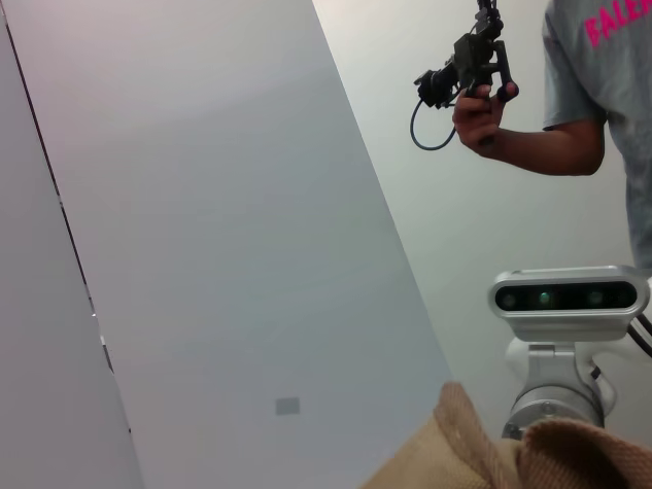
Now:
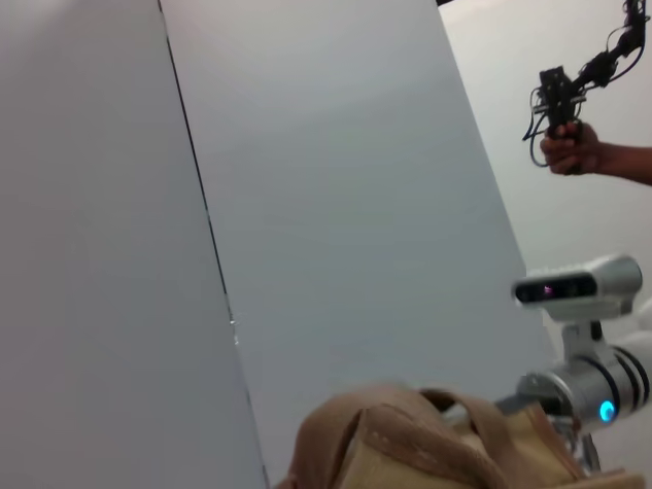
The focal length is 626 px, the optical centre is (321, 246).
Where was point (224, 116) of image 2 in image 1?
[79, 116]
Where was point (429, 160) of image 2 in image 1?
[312, 163]
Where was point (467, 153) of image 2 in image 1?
[350, 157]
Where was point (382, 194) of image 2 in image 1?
[266, 200]
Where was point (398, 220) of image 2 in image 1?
[284, 228]
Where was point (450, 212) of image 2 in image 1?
[337, 218]
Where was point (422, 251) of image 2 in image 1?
[311, 259]
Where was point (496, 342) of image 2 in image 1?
[389, 346]
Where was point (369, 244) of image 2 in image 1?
[254, 254]
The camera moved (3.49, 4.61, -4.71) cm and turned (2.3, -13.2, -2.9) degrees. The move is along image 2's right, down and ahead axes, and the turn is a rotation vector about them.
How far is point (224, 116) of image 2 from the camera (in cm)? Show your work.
Same point in image 1: (79, 116)
Lens distortion: small
With the camera's turn undone = (79, 116) rotated by (-2.3, 13.2, 2.9) degrees = (241, 141)
Disparity in y = 141 - 116 = 25 px
Pixels from centre = 141 - 246 = -105 px
Depth = (focal length * move down - pixels from centre * move ahead) / disparity = (626 * 4.61 - (-105) * (-4.71)) / 25 = (2885.86 - 494.55) / 25 = 2391.31 / 25 = 95.7 cm
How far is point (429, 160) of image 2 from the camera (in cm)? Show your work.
Same point in image 1: (312, 163)
Lens distortion: small
With the camera's turn undone = (312, 163) rotated by (-2.3, 13.2, 2.9) degrees = (462, 190)
Disparity in x = 462 - 429 = 33 px
Pixels from centre = 462 - 321 = 141 px
Depth = (focal length * move right - pixels from centre * move ahead) / disparity = (626 * 3.49 - 141 * (-4.71)) / 33 = (2184.74 - (-664.11)) / 33 = 2848.85 / 33 = 86.3 cm
